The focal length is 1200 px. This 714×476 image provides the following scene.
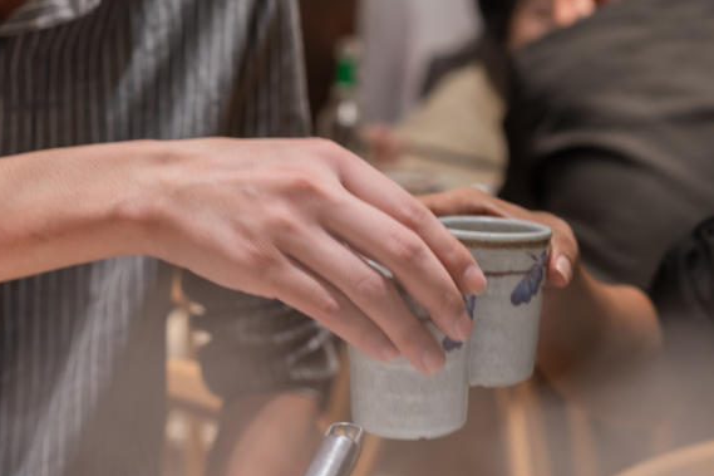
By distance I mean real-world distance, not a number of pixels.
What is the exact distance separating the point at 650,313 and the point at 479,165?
1975mm

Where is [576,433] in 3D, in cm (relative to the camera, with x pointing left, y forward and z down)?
(-43, 232, 38)

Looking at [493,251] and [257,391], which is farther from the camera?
[257,391]

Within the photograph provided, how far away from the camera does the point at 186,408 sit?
1597 millimetres

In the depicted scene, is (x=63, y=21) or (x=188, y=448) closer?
(x=63, y=21)

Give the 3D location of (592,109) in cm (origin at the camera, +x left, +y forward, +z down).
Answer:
(-41, 207, -22)

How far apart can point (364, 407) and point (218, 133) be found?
64cm

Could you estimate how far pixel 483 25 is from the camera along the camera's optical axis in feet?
12.8

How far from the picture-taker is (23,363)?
1.30m

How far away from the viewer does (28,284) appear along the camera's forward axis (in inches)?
50.8

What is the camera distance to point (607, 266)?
1.98 meters

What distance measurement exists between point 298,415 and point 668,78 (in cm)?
100

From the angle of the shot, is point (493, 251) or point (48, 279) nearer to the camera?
point (493, 251)

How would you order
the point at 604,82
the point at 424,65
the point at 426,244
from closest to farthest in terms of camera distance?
the point at 426,244 → the point at 604,82 → the point at 424,65

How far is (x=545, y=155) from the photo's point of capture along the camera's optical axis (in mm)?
2129

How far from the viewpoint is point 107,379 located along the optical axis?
4.38 ft

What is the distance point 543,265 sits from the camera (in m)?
0.86

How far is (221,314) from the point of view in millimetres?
1408

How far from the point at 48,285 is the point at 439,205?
517 millimetres

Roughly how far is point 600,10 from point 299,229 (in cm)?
152

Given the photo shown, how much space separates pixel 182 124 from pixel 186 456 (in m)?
1.16

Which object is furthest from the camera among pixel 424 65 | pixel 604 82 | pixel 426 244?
pixel 424 65

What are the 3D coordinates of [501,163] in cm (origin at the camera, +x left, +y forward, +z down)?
(-39, 327, -20)
